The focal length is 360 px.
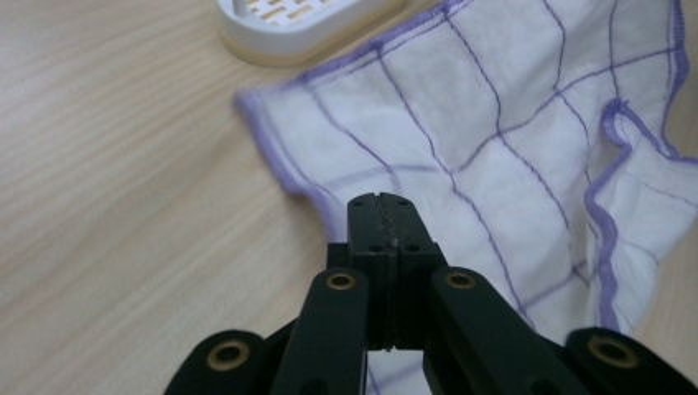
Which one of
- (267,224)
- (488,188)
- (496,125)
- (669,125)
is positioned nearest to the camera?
(267,224)

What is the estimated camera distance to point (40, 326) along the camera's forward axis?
0.129m

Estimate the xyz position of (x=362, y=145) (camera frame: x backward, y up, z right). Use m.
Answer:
(-0.199, 0.029, 0.008)

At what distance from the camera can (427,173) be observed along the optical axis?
7.67 inches

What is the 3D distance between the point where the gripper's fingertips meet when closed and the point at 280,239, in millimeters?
65

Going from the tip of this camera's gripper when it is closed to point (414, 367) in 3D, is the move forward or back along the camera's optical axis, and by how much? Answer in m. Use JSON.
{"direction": "forward", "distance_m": 0.027}

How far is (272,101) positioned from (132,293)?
122 millimetres

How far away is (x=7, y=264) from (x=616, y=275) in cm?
26.8

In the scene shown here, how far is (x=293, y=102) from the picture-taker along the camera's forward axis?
0.208 m

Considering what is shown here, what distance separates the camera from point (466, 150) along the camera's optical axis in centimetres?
21.2

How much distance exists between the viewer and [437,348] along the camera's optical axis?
72 millimetres

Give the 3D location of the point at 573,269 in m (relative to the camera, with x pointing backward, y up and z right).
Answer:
(-0.181, -0.036, 0.115)

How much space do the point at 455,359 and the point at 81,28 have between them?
0.866 feet

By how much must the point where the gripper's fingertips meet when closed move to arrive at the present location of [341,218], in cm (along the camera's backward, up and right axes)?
(-5.5, -0.2, -1.3)

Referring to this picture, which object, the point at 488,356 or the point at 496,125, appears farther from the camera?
the point at 496,125

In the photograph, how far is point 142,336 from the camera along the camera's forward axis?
0.133m

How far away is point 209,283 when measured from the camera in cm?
14.7

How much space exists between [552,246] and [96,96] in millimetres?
250

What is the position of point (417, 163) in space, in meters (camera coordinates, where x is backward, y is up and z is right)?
(-0.198, 0.019, 0.038)

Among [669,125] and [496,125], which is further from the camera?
[669,125]

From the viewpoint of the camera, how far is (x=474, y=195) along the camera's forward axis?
192 mm

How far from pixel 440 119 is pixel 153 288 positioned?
6.85 inches

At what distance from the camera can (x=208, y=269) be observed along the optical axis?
0.493ft

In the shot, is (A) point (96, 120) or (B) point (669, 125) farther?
(B) point (669, 125)

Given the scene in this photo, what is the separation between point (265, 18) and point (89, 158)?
0.430ft

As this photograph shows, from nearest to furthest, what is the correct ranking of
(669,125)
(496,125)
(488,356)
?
1. (488,356)
2. (496,125)
3. (669,125)

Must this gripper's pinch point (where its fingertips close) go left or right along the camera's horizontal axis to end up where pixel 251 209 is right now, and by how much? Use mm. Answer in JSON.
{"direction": "left", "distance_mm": 56}
